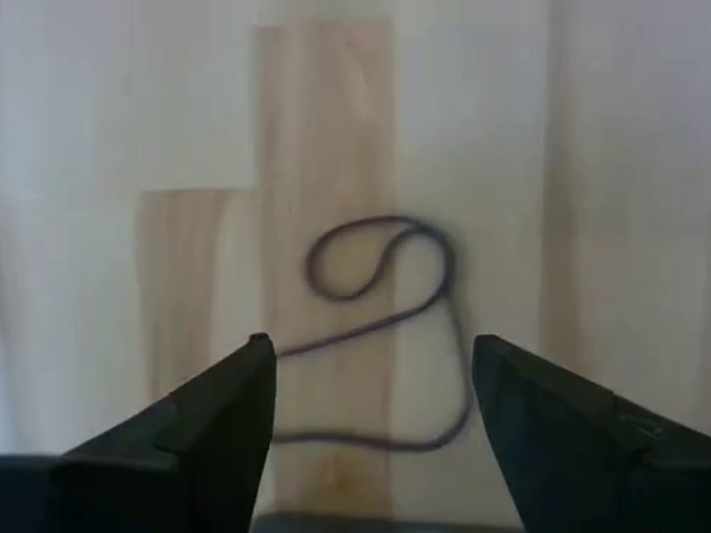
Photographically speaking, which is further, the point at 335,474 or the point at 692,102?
the point at 335,474

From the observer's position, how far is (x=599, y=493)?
66 millimetres

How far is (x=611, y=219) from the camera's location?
0.474 feet

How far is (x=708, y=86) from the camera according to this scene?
0.450 ft

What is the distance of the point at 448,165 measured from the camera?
0.480ft

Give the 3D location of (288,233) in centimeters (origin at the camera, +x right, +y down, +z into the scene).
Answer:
(-2.2, -1.1, 15.4)

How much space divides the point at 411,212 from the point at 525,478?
0.085 m

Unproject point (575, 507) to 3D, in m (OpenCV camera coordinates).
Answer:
(0.032, 0.035, 0.071)

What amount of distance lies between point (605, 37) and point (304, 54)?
0.086 metres

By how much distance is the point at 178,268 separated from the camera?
0.159 meters

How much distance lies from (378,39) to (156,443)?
0.415 feet

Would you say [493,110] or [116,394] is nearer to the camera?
[493,110]

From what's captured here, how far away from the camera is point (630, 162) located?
0.465 ft

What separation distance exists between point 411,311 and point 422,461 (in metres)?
0.052

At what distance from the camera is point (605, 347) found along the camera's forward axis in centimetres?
15.0

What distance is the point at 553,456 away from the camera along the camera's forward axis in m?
0.076

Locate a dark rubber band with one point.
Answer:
[388,322]

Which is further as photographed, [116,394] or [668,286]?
[116,394]
